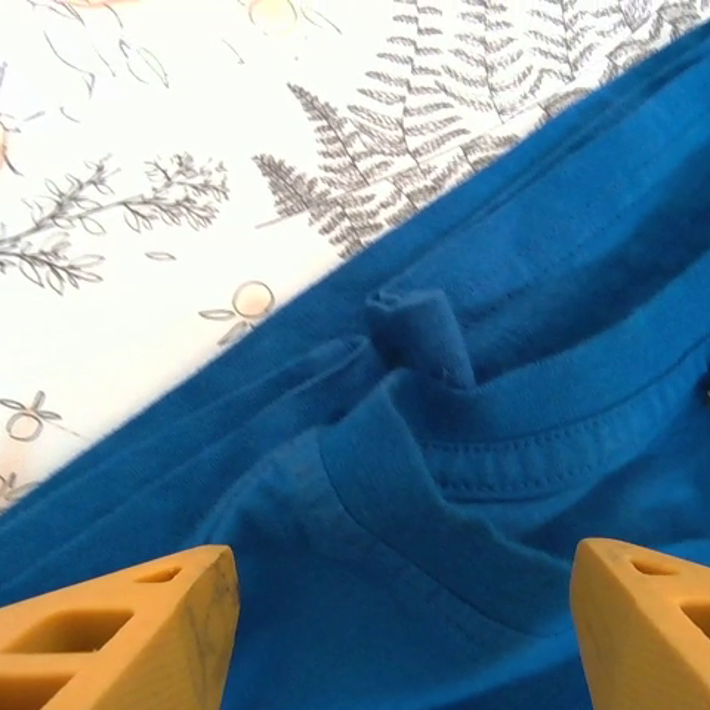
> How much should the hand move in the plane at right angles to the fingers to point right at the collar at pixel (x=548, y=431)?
Right: 1.1 inches, then up: 0.4 inches.
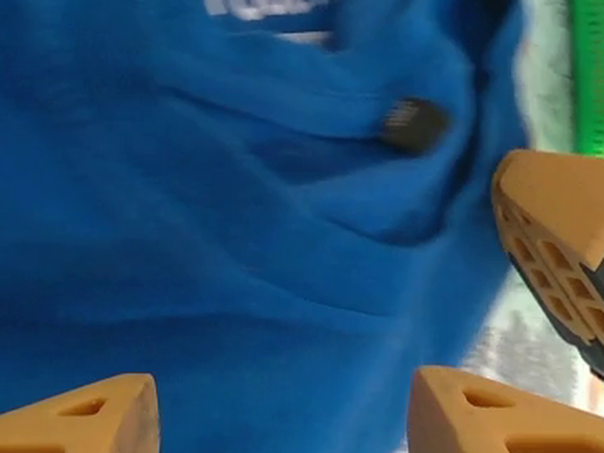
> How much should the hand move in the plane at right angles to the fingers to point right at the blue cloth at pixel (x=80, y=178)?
Left: 1.4 inches, then up: 0.7 inches.
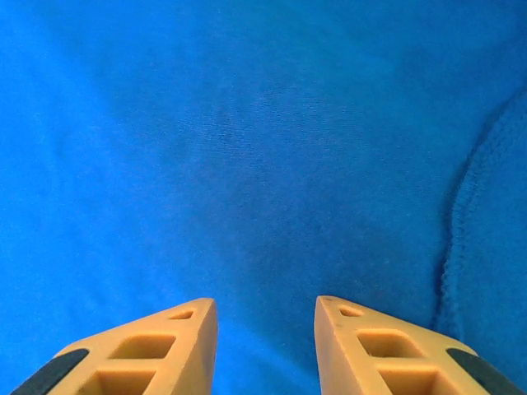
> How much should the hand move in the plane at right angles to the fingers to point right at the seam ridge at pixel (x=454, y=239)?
Right: 2.2 inches, then up: 0.7 inches.
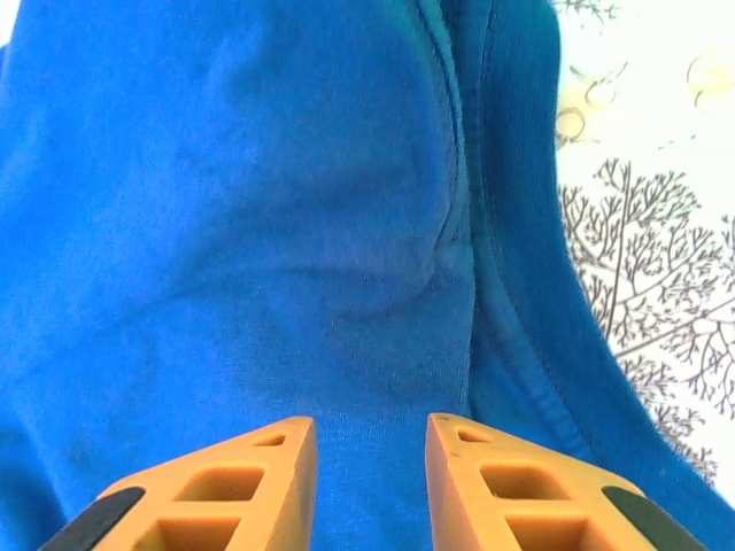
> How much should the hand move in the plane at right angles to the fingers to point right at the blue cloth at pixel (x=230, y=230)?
Left: 1.3 inches, then up: 1.3 inches.
